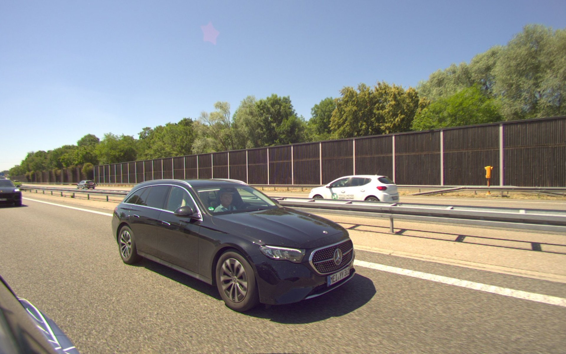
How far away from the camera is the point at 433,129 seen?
981 inches

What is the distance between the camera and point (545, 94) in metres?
29.4

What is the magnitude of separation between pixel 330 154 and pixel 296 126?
75.1 feet

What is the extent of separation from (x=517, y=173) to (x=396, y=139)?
914cm

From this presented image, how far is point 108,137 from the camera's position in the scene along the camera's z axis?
79093 millimetres

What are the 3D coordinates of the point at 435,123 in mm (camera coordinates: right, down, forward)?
(13402, -4352, 25108)

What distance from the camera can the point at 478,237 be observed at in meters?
6.59

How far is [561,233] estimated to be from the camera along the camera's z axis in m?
6.78

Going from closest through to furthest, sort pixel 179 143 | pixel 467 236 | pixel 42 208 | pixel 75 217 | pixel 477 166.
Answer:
pixel 467 236 < pixel 75 217 < pixel 42 208 < pixel 477 166 < pixel 179 143

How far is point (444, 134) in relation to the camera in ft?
80.0

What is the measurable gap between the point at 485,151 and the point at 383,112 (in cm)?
982

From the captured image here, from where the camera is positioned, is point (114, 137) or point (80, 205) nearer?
point (80, 205)

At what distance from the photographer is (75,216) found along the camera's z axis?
40.0ft

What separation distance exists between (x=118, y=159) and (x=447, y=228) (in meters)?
83.8

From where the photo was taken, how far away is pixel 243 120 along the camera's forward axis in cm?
5402

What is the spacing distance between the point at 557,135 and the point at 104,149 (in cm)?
8421

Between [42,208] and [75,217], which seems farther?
[42,208]

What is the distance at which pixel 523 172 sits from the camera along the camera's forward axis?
21.2 meters

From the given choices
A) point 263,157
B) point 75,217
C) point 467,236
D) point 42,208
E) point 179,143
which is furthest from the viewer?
point 179,143

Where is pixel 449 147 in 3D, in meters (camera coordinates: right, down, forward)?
(14.03, -2.27, 24.17)

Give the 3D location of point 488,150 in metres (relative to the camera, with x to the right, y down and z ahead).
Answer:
(16.05, -1.94, 22.53)

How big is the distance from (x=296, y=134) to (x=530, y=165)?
3555 cm

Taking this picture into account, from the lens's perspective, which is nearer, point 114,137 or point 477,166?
point 477,166
